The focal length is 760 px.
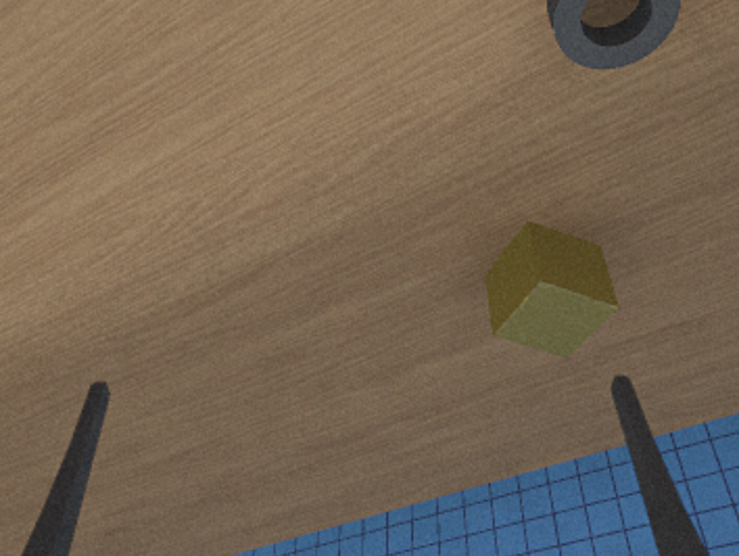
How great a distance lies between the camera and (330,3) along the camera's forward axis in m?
0.365

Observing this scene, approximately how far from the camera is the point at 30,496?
73.4 centimetres

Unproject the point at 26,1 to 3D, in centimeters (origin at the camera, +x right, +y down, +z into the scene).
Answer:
(-17.1, -13.8, 36.5)

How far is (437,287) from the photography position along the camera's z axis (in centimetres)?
51.2

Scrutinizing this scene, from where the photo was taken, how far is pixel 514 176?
44.2cm

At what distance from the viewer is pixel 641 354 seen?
0.560 m

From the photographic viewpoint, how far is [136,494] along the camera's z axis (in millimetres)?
727

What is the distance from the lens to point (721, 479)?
0.711m

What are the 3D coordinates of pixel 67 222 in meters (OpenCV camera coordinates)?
(-0.191, -0.036, 0.473)

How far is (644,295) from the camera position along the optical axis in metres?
0.515
